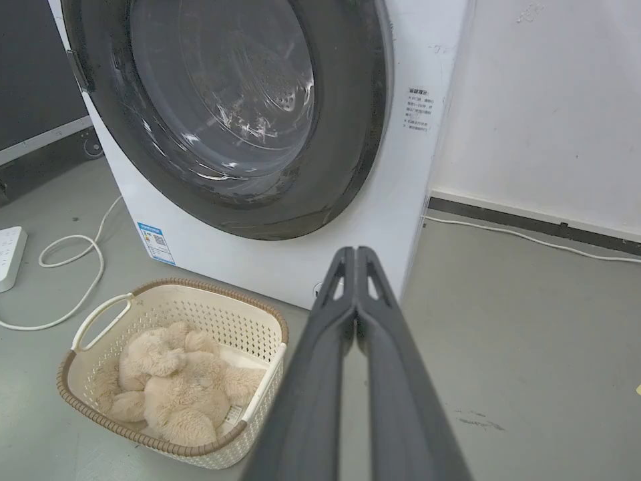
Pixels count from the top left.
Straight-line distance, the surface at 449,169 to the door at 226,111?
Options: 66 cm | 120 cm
66 cm

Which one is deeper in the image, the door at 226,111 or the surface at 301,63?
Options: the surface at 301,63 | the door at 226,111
the door at 226,111

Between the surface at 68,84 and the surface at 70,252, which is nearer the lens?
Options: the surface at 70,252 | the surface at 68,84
the surface at 70,252

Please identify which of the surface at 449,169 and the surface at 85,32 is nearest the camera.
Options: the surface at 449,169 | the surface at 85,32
the surface at 85,32

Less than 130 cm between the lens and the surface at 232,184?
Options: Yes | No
Yes

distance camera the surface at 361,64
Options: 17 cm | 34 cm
34 cm

